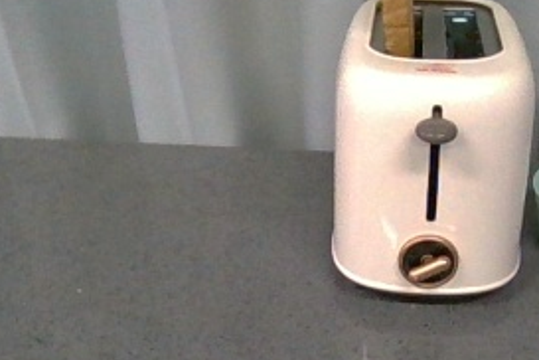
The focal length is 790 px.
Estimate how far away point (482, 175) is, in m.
0.49
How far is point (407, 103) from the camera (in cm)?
47.4
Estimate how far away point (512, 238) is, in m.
0.54
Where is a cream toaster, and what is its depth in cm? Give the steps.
Location: (435, 125)
Endpoints: (336, 142), (530, 148)
Apparent size = sqrt((530 - 336)^2 + (148 - 142)^2) = 194 px
True size: about 12.3 cm
Depth = focal length * true size / apparent size = 790 * 12.3 / 194 = 50.1 cm
